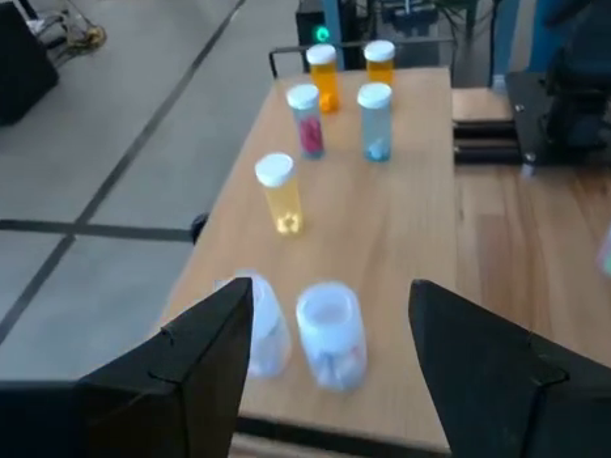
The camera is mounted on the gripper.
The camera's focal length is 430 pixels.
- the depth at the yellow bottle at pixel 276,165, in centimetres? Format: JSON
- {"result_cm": 29}
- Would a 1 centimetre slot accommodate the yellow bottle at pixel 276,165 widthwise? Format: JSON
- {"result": false}
